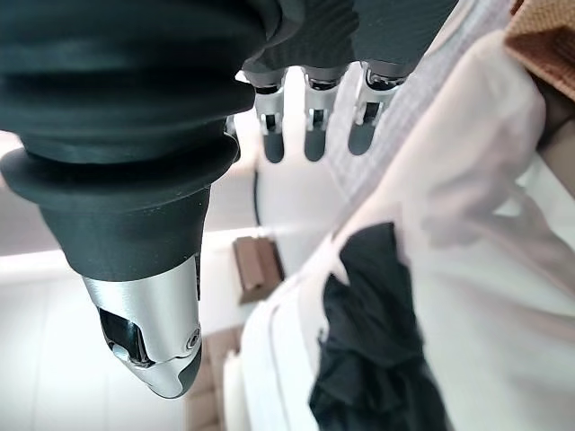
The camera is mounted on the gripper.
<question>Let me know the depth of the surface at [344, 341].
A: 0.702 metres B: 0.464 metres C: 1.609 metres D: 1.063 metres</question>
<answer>B</answer>
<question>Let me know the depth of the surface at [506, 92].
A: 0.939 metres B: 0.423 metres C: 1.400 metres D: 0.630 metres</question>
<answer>B</answer>
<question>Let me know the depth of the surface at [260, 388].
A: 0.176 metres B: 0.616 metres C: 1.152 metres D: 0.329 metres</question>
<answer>C</answer>
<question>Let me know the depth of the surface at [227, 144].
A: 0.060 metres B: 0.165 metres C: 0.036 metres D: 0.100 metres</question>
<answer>A</answer>
